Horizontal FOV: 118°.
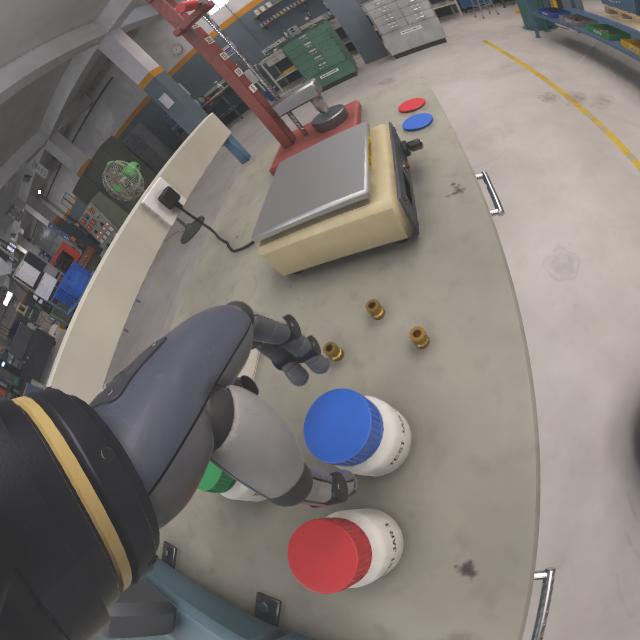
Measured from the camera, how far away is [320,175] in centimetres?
35.6

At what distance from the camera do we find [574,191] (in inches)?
41.84

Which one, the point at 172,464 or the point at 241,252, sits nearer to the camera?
the point at 172,464

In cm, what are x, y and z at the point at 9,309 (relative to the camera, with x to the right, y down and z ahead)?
(-1825.5, -61.7, 1178.9)

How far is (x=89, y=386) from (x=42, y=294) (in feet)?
12.35

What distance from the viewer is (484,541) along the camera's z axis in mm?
164

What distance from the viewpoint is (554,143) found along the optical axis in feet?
4.05

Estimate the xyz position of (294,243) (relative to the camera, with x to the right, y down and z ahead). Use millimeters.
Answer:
(-30, -89, 356)

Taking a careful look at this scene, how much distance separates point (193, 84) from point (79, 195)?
3.81 m

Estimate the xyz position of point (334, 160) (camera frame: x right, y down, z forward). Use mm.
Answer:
(18, -202, 358)

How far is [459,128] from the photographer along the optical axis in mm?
1729

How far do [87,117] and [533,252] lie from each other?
10779 mm

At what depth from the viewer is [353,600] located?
18.4cm

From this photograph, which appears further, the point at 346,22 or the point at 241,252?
the point at 346,22

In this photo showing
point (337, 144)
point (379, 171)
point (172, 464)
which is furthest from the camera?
point (337, 144)

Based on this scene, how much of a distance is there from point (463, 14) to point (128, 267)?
6.99m

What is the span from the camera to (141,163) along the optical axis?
5.19 m

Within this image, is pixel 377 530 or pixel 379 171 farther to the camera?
pixel 379 171

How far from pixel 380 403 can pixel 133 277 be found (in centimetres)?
48.1

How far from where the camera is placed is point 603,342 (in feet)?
2.54

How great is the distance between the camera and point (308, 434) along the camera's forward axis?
0.21m

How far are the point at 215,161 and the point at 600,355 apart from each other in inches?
226.65

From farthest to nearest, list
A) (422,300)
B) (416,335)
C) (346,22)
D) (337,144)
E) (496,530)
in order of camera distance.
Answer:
(346,22)
(337,144)
(422,300)
(416,335)
(496,530)
